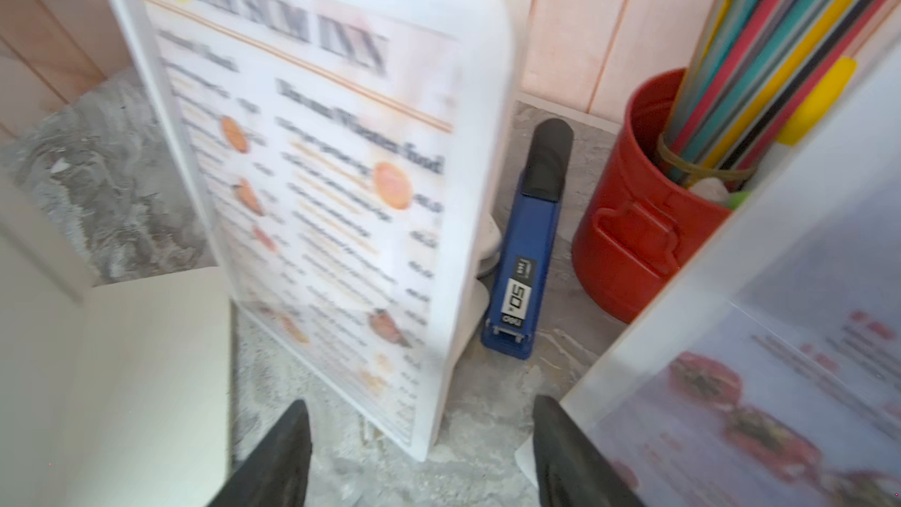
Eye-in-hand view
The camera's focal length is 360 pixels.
Input: If the red pencil cup at pixel (645, 225) slid sideways at a constant speed, which way, left or right, would get it out of the photo later?
Output: Left
Input: One person says the red pencil cup at pixel (645, 225) is left of the top DIM SUM INN menu at pixel (314, 90) in the camera view; another says right. Which word did the correct person use: right or left?
Output: Right
Input: If this image were a map with north pointing down, which of the top DIM SUM INN menu at pixel (314, 90) or the red pencil cup at pixel (645, 225) would lie further north?
Output: The red pencil cup
Input: Suppose a robot drags the top DIM SUM INN menu at pixel (314, 90) a little to the right. Relative to the image, is that away from the centre or toward the centre?
Output: Toward the centre
Input: If an ultrasonic sensor beside the lens pinged both, which echo would return first: the red pencil cup at pixel (645, 225) or the top DIM SUM INN menu at pixel (314, 90)?
Output: The top DIM SUM INN menu
